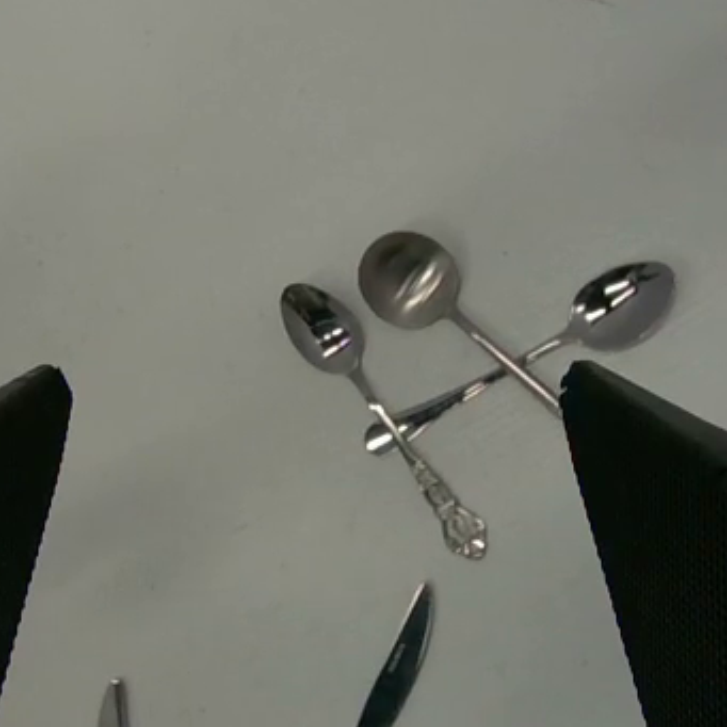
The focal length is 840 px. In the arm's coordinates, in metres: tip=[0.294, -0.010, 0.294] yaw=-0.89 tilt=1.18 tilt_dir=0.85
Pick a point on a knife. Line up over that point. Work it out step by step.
Knife: at (399, 674)
Where the gripper would land: (545, 444)
Offset right in the picture ≈ -0.075 m
Offset up in the picture ≈ -0.107 m
Picture right, in the arm's axes = (cos(yaw), sin(yaw)) = (cos(-0.89), sin(-0.89)) = (0.629, -0.777)
Picture up, in the arm's axes = (-sin(yaw), cos(yaw)) = (0.777, 0.629)
Move = offset right × picture right + offset up × picture up = -0.075 × (0.629, -0.777) + (-0.107) × (0.777, 0.629) = (-0.130, -0.009) m
Target = tip + move = (0.294, -0.010) + (-0.130, -0.009) = (0.164, -0.019) m
Distance to move = √((-0.130)² + (-0.009)²) = 0.130 m
Lined up before moving (within 0.02 m)? 0.130 ≥ 0.02, so no
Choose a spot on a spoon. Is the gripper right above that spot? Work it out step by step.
Spoon: at (322, 329)
Where the gripper would land: (545, 444)
Offset right in the picture ≈ -0.104 m
Offset up in the picture ≈ 0.059 m
Picture right, in the arm's axes = (cos(yaw), sin(yaw)) = (cos(-0.89), sin(-0.89)) = (0.629, -0.777)
Picture up, in the arm's axes = (-sin(yaw), cos(yaw)) = (0.777, 0.629)
Move = offset right × picture right + offset up × picture up = -0.104 × (0.629, -0.777) + 0.059 × (0.777, 0.629) = (-0.020, 0.118) m
Target = tip + move = (0.294, -0.010) + (-0.020, 0.118) = (0.274, 0.108) m
Distance to move = √((-0.020)² + 0.118²) = 0.120 m
Lined up (within 0.02 m)? 0.120 ≥ 0.02, so no
